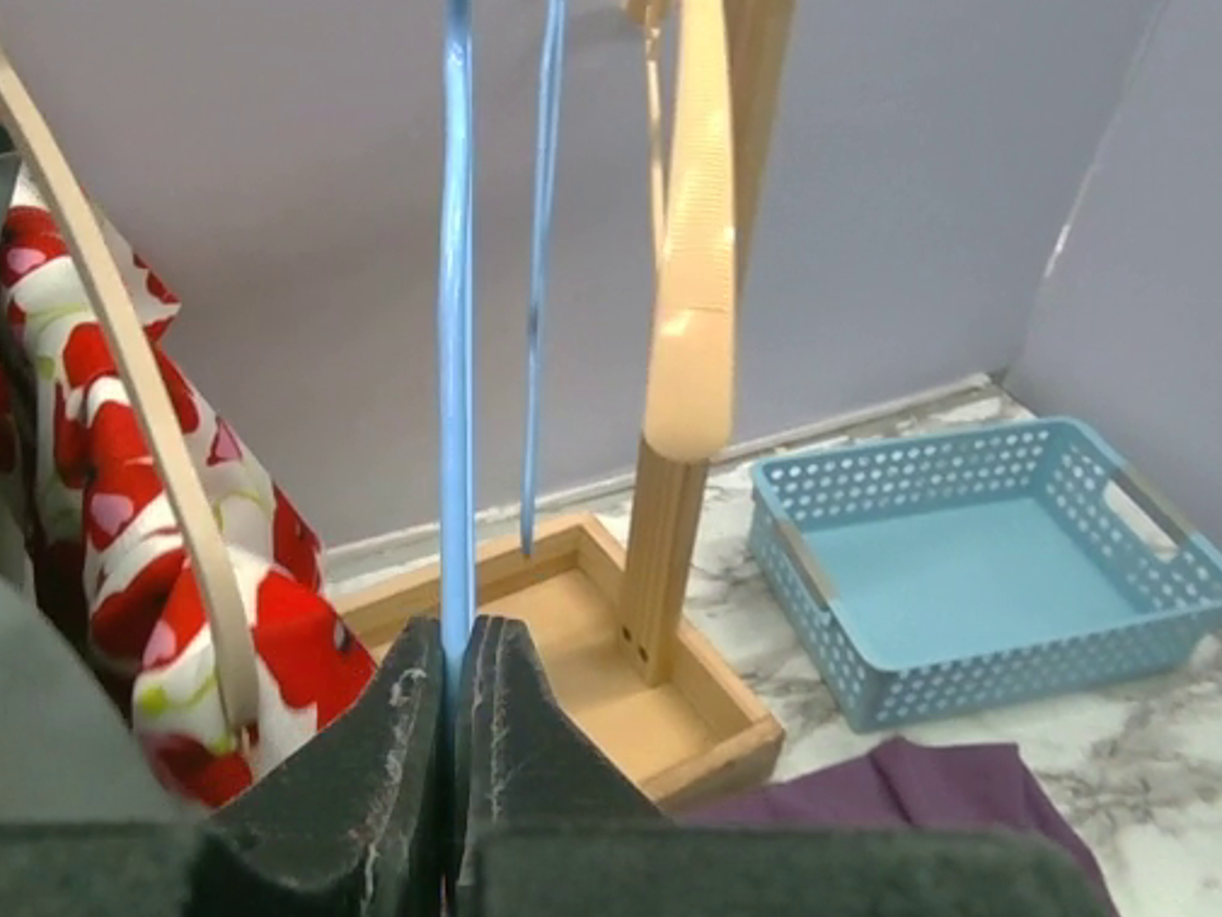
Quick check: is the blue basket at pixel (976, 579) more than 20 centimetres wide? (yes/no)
Yes
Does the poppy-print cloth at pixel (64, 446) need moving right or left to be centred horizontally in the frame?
right
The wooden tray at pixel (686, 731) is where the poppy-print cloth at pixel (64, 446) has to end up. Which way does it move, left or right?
right
